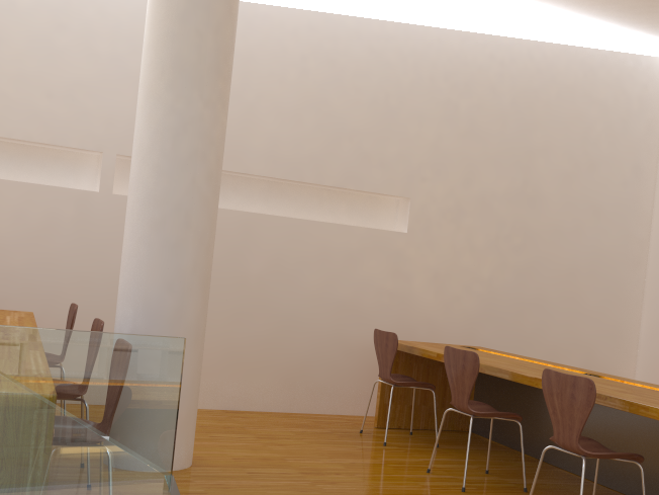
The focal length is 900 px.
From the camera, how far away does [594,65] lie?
284 inches

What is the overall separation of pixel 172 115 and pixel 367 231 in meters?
2.58

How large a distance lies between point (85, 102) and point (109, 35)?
0.46 metres

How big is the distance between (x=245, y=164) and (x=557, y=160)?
254 cm

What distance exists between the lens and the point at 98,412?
7.83 feet

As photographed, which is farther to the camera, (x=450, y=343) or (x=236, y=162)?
(x=450, y=343)

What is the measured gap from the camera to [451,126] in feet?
22.3

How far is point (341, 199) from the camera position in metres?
6.75

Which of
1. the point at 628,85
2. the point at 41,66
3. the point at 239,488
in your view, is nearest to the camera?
the point at 239,488

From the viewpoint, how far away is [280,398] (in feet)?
20.9

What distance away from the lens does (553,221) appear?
23.3 ft

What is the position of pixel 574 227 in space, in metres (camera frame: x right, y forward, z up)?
(1.99, 7.16, 0.17)

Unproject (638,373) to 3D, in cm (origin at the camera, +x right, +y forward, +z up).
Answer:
(260, 733, -105)

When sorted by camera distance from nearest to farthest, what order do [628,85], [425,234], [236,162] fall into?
[236,162] < [425,234] < [628,85]

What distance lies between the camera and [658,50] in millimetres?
7564

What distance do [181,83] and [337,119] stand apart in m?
2.37

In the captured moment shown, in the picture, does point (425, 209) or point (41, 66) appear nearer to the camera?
point (41, 66)

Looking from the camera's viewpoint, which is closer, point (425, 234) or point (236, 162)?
point (236, 162)

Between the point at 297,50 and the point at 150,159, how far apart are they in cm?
244

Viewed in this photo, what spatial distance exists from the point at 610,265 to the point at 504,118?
1.53 metres

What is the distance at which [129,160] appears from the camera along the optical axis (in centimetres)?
626

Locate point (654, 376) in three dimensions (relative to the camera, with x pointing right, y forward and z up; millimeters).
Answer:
(2662, 7131, -1049)

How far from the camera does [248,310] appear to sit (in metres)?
6.29
